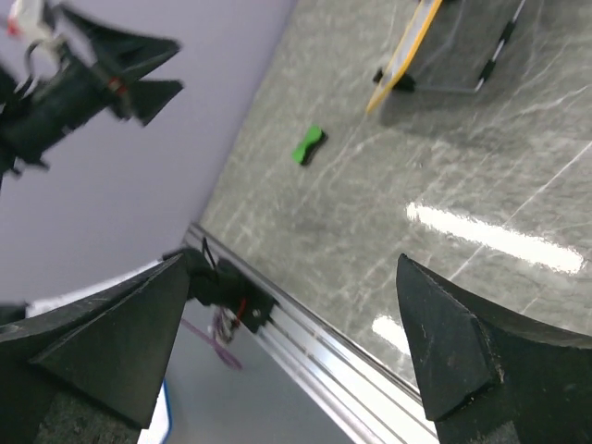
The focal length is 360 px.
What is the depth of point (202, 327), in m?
0.74
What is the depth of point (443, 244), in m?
0.44
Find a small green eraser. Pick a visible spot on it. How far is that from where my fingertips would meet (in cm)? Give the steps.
Where the fingertips would meet: pixel (290, 265), depth ≈ 14.9 cm
Small green eraser: pixel (315, 138), depth ≈ 64.0 cm
Forward = object depth - fingertip depth = 64.0 - 14.9 = 49.1 cm
Right of the fingertips ≈ 2.8 cm
Down from the fingertips ≈ -16.2 cm
Total distance = √(forward² + right² + down²) = √(49.1² + 2.8² + (-16.2)²) = 51.8 cm
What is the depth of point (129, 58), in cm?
39.9
